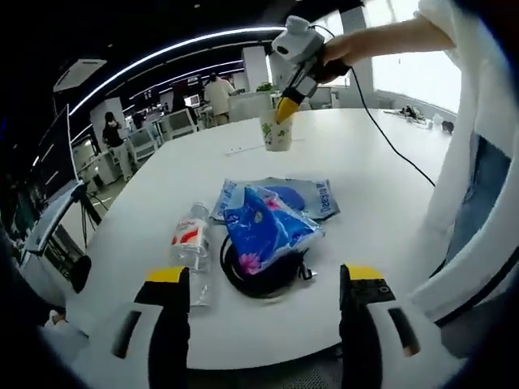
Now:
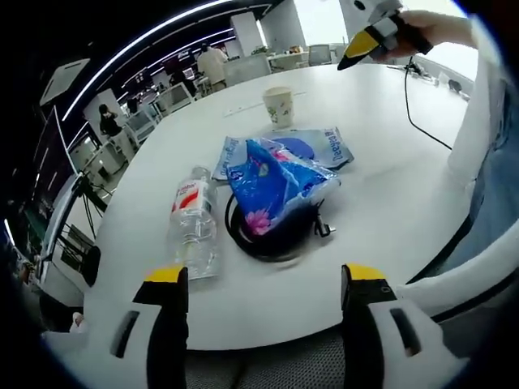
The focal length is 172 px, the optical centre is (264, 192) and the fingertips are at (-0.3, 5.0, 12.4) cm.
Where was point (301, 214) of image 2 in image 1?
[288, 260]
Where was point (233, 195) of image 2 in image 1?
[228, 236]
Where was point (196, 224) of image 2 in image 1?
[194, 259]
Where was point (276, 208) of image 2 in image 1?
[267, 254]
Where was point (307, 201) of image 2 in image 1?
[294, 250]
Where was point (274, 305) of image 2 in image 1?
[260, 334]
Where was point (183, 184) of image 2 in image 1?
[184, 220]
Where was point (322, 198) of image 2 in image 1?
[307, 247]
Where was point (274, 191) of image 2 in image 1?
[266, 238]
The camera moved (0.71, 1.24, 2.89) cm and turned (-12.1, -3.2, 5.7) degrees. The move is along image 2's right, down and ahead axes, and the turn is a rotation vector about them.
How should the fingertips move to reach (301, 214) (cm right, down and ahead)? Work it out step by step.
Same point in image 1: (288, 260)
Lens distortion: small
With the camera's turn undone = (288, 260) rotated by (12.1, 3.2, -5.7) degrees = (301, 218)
Shift in y = 218 - 214 = 4 px, too small to triangulate
Depth by eye ~ 16.8 cm
Right of the camera = (x - centre x) * depth / focal length = (301 - 264) * 16.8 / 172 = 3.6 cm
Down from the camera = (y - centre y) * depth / focal length = (214 - 192) * 16.8 / 172 = 2.1 cm
Offset = (right, down, depth) - fingertips = (3.6, 2.1, 16.8) - (-0.3, 5.0, 12.4) = (3.9, -2.9, 4.4) cm
Between the fingers? no
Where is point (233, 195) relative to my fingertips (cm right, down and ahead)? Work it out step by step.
Same point in image 1: (228, 236)
Lens distortion: small
With the camera's turn undone = (228, 236) rotated by (12.1, 3.2, -5.7) degrees = (242, 201)
Shift in x = 242 - 233 = 9 px, too small to triangulate
Depth by eye ~ 22.5 cm
Right of the camera = (x - centre x) * depth / focal length = (233 - 264) * 22.5 / 172 = -4.1 cm
Down from the camera = (y - centre y) * depth / focal length = (195 - 192) * 22.5 / 172 = 0.4 cm
Offset = (right, down, depth) - fingertips = (-4.1, 0.4, 22.5) - (-0.3, 5.0, 12.4) = (-3.8, -4.6, 10.1) cm
Between the fingers? no
